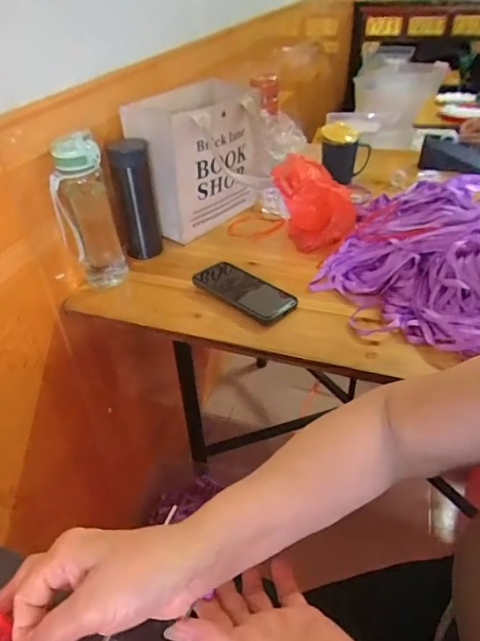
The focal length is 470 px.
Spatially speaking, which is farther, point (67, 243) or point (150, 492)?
point (150, 492)

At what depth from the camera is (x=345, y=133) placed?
1.05 meters

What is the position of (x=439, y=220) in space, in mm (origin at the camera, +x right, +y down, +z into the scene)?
(305, -153, 714)

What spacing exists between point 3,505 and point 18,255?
36.6cm

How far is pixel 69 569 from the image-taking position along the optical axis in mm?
286

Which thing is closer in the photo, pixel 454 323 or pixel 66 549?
pixel 66 549

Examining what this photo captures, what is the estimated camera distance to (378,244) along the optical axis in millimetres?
743

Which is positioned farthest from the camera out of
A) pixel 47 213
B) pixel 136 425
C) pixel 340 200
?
pixel 136 425

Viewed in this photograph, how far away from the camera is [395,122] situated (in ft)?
6.88

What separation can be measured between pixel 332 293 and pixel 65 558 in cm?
53.1

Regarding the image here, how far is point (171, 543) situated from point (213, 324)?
40.7 centimetres

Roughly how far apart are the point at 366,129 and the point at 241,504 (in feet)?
6.37

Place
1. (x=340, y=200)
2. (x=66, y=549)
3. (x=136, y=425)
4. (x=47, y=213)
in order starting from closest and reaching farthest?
(x=66, y=549) < (x=47, y=213) < (x=340, y=200) < (x=136, y=425)

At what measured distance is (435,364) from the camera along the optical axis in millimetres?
592

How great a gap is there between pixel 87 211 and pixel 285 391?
978mm

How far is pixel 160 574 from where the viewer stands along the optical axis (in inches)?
10.85

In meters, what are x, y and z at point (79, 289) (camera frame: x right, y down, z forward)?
(-0.264, -0.050, 0.764)

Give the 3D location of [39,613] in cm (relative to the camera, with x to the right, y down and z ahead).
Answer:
(-12.5, 18.3, 29.0)

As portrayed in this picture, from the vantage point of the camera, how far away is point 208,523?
303 mm

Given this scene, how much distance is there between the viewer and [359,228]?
0.78 meters

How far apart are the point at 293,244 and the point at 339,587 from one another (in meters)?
0.55

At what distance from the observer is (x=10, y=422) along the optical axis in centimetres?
67.2

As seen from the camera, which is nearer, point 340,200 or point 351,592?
point 351,592
